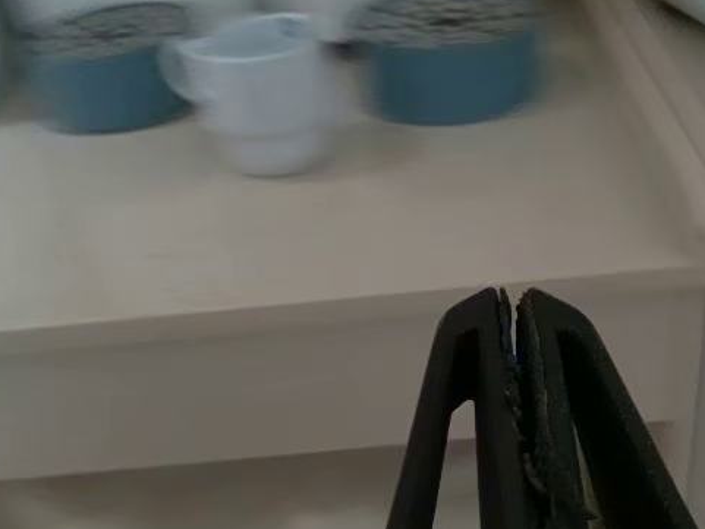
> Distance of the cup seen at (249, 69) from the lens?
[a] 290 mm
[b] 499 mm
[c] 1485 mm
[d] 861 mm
[b]
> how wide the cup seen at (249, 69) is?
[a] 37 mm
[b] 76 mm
[b]
